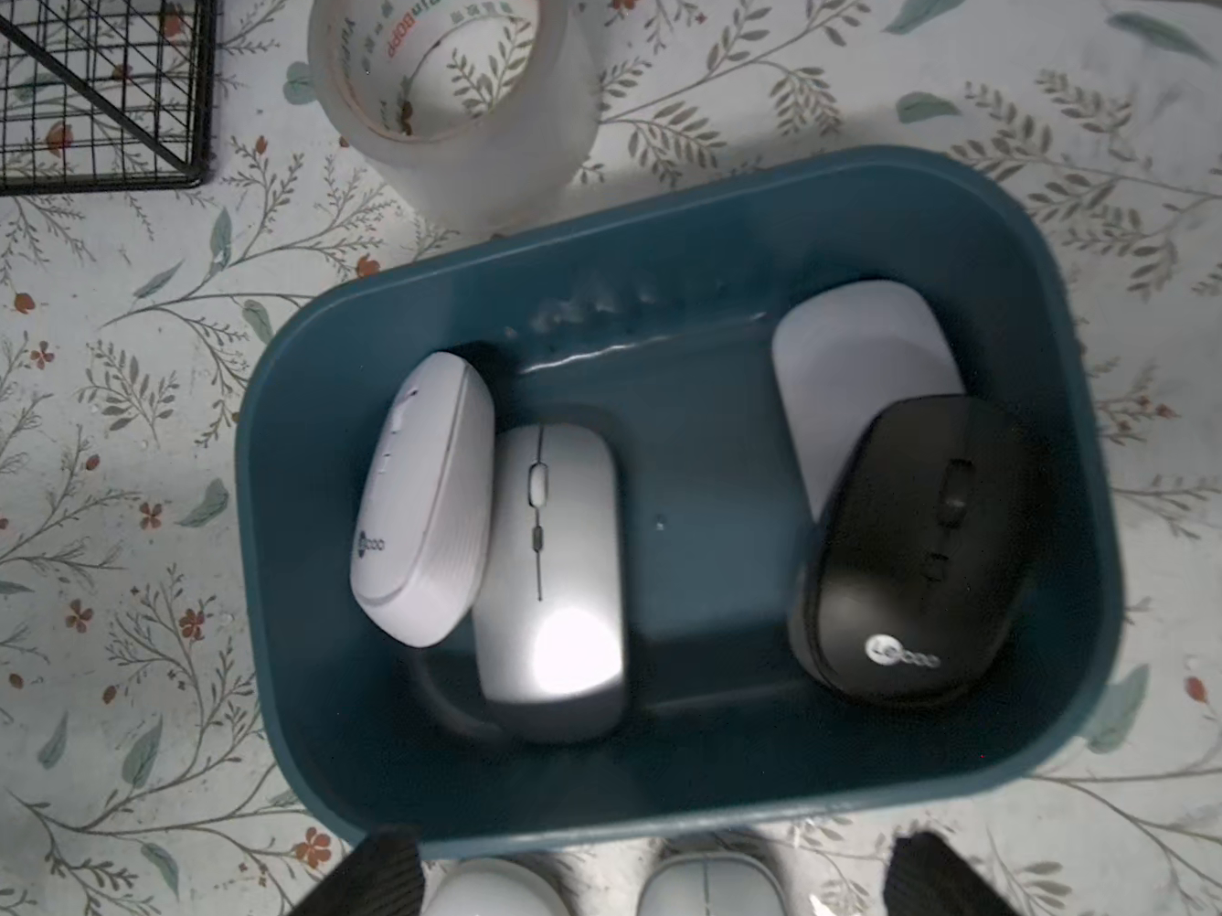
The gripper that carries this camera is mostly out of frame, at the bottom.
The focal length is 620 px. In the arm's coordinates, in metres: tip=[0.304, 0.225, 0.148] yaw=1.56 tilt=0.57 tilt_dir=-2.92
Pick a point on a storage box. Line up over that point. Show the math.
Storage box: at (1086, 470)
Going straight down, the gripper lands at: (716, 693)
Gap right in the image ≈ 0.097 m
Gap up in the image ≈ 0.067 m
Image right, in the arm's axes = (cos(yaw), sin(yaw)) = (cos(1.56), sin(1.56)) = (0.011, 1.000)
Image up, in the arm's axes = (-sin(yaw), cos(yaw)) = (-1.000, 0.011)
Move = gap right * image right + gap up * image up = 0.097 * (0.011, 1.000) + 0.067 * (-1.000, 0.011) = (-0.066, 0.098) m
New position = tip + move = (0.304, 0.225) + (-0.066, 0.098) = (0.238, 0.323) m
Length of the move = sqrt((-0.066)^2 + 0.098^2) = 0.118 m
Lined up before the move (within 0.02 m)? 0.118 >= 0.02, so no
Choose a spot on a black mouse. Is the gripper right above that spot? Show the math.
Black mouse: at (912, 545)
Going straight down, the gripper lands at: (716, 693)
Gap right in the image ≈ 0.056 m
Gap up in the image ≈ 0.050 m
Image right, in the arm's axes = (cos(yaw), sin(yaw)) = (cos(1.56), sin(1.56)) = (0.011, 1.000)
Image up, in the arm's axes = (-sin(yaw), cos(yaw)) = (-1.000, 0.011)
Move = gap right * image right + gap up * image up = 0.056 * (0.011, 1.000) + 0.050 * (-1.000, 0.011) = (-0.049, 0.057) m
New position = tip + move = (0.304, 0.225) + (-0.049, 0.057) = (0.255, 0.282) m
Length of the move = sqrt((-0.049)^2 + 0.057^2) = 0.075 m
Lined up (within 0.02 m)? 0.075 >= 0.02, so no
